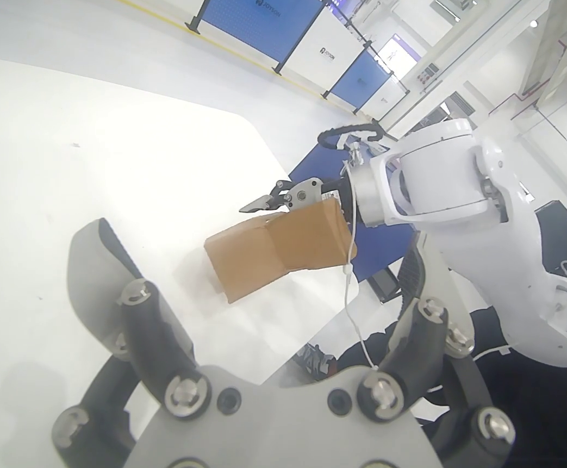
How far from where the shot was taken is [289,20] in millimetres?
3186

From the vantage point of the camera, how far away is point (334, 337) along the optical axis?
147.1cm

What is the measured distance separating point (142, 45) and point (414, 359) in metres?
2.73

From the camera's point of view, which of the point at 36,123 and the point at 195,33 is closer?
the point at 36,123

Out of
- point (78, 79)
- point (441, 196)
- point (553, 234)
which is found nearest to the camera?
point (441, 196)

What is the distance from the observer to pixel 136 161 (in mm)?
422

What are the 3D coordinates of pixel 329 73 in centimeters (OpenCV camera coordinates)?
(79.7, -276.3, 430.2)

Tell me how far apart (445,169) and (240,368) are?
1.082ft

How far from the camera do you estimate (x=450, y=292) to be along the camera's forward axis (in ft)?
0.32

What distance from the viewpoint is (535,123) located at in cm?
568.6

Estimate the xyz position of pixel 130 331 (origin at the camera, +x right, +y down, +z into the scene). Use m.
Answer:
(-0.041, 0.026, 0.070)

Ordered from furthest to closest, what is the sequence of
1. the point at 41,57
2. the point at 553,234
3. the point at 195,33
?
1. the point at 553,234
2. the point at 195,33
3. the point at 41,57

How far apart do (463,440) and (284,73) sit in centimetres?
461.8

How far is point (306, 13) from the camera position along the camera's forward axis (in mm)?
3211

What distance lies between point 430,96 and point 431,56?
2.587 feet

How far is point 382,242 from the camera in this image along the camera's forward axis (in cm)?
68.6

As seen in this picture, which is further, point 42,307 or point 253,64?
point 253,64

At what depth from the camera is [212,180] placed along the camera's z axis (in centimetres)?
51.6

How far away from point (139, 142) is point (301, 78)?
175.79 inches

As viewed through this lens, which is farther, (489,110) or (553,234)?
(489,110)

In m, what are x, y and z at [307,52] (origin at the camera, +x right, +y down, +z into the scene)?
(0.363, -2.749, 3.765)

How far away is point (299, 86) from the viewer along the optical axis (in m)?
4.16

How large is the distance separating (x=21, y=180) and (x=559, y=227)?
4875mm
